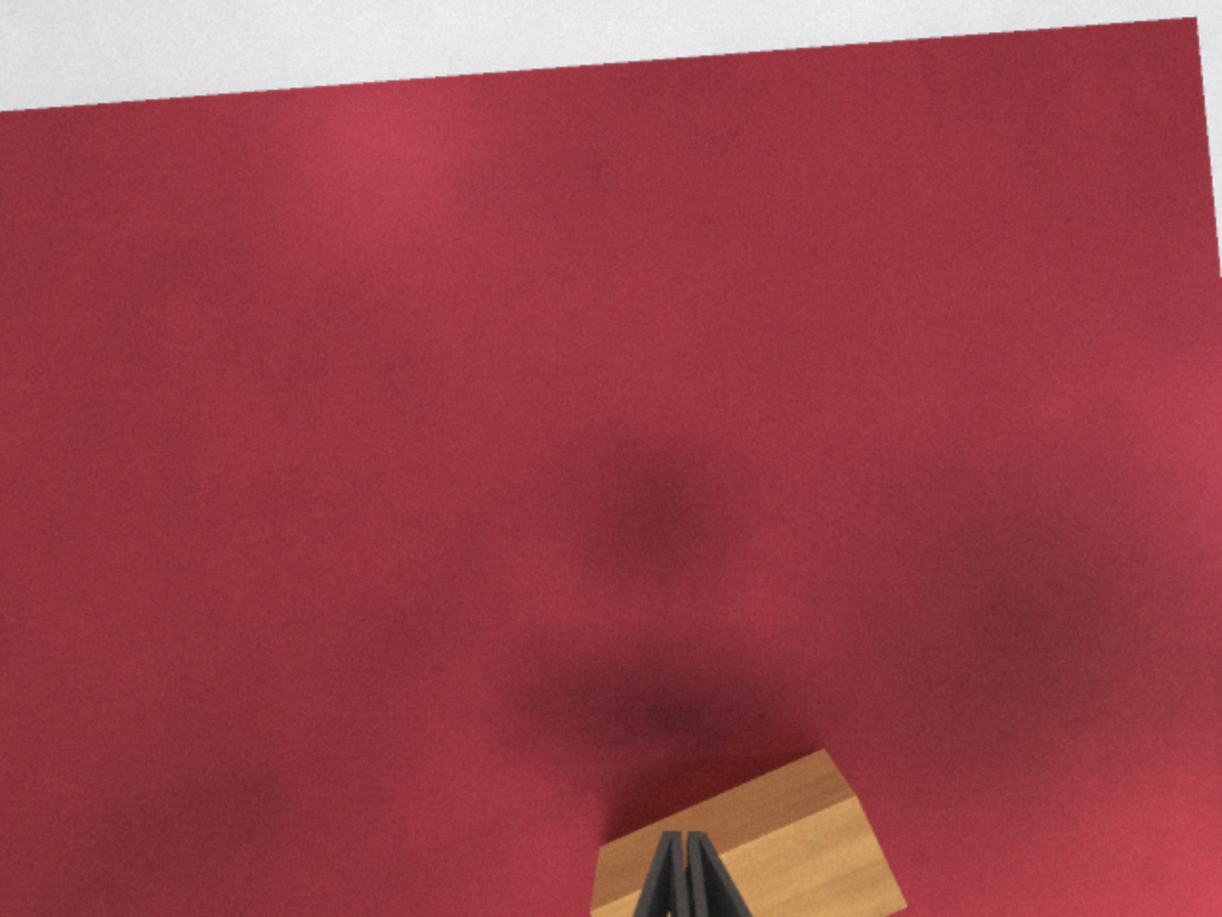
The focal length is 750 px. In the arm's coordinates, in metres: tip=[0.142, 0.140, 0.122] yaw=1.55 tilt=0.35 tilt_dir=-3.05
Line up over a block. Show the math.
Block: at (770, 849)
Going straight down, the gripper lands at: (674, 762)
Gap right in the image ≈ 0.017 m
Gap up in the image ≈ -0.007 m
Image right, in the arm's axes = (cos(yaw), sin(yaw)) = (cos(1.55), sin(1.55)) = (0.021, 1.000)
Image up, in the arm's axes = (-sin(yaw), cos(yaw)) = (-1.000, 0.021)
Move = gap right * image right + gap up * image up = 0.017 * (0.021, 1.000) + (-0.007) * (-1.000, 0.021) = (0.007, 0.017) m
New position = tip + move = (0.142, 0.140) + (0.007, 0.017) = (0.149, 0.157) m
Length of the move = sqrt(0.007^2 + 0.017^2) = 0.018 m
Lined up already (within 0.02 m)? 0.018 < 0.02, so yes
